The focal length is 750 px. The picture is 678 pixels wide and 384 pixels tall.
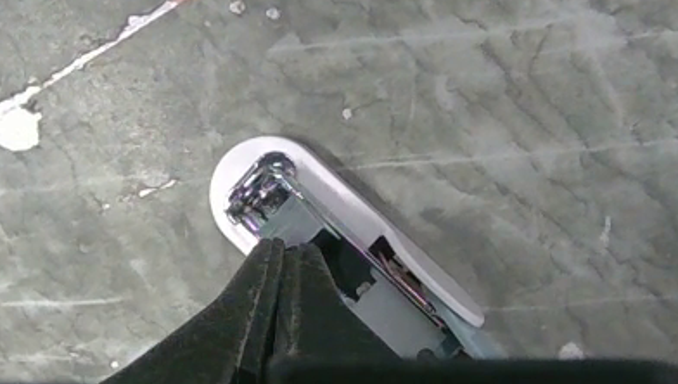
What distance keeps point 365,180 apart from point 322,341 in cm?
8.6

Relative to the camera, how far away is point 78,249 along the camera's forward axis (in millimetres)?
188

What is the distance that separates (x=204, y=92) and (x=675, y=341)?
0.122 meters

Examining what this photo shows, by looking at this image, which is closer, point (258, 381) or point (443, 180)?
point (258, 381)

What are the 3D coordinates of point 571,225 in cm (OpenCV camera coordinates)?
(5.2, 0.7, 17.1)

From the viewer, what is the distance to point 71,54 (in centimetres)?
18.2

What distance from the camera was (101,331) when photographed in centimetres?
19.0

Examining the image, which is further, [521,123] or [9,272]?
[9,272]

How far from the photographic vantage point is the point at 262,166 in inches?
6.91

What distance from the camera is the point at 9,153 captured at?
0.614 feet

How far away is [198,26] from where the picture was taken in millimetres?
177

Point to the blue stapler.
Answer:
(350,246)

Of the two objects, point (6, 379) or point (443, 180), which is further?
point (6, 379)

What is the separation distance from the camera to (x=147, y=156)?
0.182 meters

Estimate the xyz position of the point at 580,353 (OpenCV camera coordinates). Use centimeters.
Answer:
(5.5, 3.7, 17.5)

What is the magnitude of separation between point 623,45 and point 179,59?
4.00 inches

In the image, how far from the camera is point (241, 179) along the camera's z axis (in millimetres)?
177

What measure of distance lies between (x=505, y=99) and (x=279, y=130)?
0.173ft
